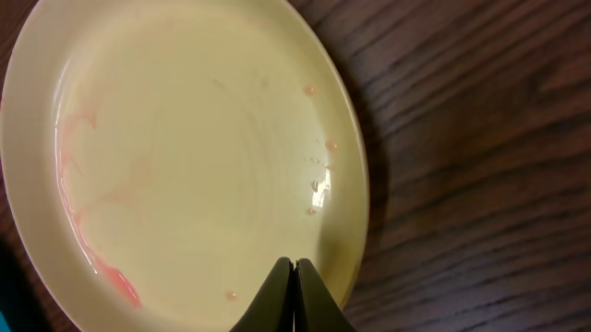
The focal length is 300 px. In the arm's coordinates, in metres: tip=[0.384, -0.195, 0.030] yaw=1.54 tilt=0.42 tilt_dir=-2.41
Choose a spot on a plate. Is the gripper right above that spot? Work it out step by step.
Plate: at (185, 138)
Going straight down, the gripper lands at: (311, 244)
Gap right in the picture ~ -0.059 m
Gap up in the picture ~ 0.040 m
Picture right, in the arm's axes = (cos(yaw), sin(yaw)) = (cos(1.54), sin(1.54)) = (0.031, 1.000)
Picture up, in the arm's axes = (-sin(yaw), cos(yaw)) = (-1.000, 0.031)
Move = gap right * picture right + gap up * picture up = -0.059 * (0.031, 1.000) + 0.040 * (-1.000, 0.031) = (-0.042, -0.058) m
New position = tip + move = (0.384, -0.195) + (-0.042, -0.058) = (0.342, -0.253) m
Length of the move = sqrt((-0.042)**2 + (-0.058)**2) = 0.072 m
Lined up (within 0.02 m)? 0.072 >= 0.02, so no
